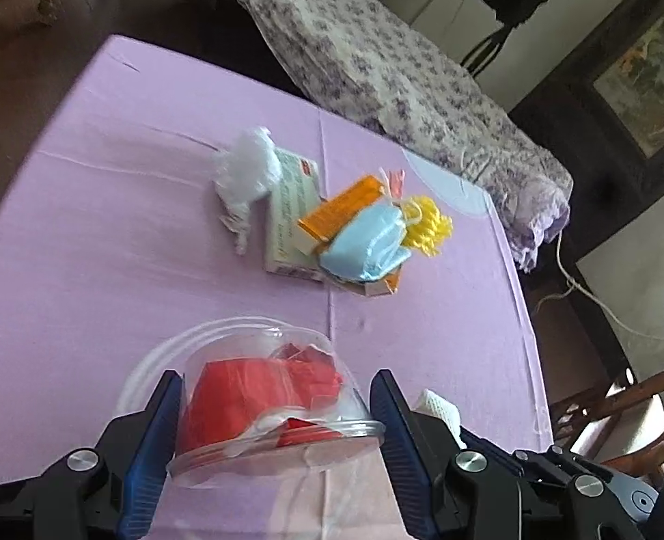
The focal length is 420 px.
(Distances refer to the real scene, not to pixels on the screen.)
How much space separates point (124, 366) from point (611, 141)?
156.5cm

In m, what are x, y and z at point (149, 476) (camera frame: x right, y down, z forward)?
(-0.037, 0.044, 0.075)

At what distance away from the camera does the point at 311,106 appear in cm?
41.4

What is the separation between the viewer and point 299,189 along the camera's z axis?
0.983 ft

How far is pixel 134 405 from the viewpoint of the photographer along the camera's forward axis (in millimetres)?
189

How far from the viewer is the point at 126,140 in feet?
0.884

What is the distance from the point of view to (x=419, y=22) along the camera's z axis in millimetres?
1606

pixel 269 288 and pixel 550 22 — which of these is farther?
pixel 550 22

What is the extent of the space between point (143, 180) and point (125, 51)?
0.167m

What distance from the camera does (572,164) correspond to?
1.294m

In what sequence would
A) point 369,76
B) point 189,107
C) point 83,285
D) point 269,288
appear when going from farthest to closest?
1. point 369,76
2. point 189,107
3. point 269,288
4. point 83,285

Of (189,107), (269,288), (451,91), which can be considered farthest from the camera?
(451,91)

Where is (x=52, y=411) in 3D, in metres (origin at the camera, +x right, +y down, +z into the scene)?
(-0.133, 0.069, 0.163)

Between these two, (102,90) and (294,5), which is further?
(294,5)

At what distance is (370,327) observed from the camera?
0.984 ft

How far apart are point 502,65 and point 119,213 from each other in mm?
1720

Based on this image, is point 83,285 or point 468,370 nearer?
point 83,285

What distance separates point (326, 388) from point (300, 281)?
19.1cm

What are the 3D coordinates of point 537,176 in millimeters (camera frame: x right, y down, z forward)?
(469, -209, 854)

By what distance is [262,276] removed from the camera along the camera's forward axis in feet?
0.894

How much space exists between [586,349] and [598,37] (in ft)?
4.129

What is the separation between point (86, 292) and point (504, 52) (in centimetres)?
177.7

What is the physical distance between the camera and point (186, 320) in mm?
228
